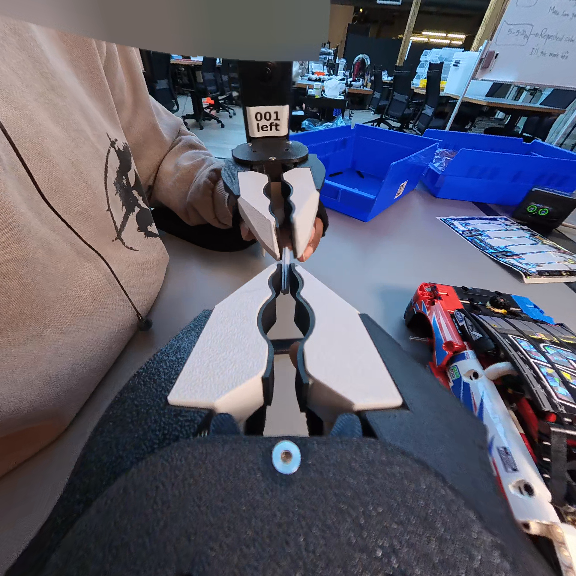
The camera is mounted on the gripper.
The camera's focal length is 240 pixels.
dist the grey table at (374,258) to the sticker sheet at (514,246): 0.252 metres.
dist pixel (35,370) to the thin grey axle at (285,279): 0.166 metres.
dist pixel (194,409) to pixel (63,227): 0.189 metres.
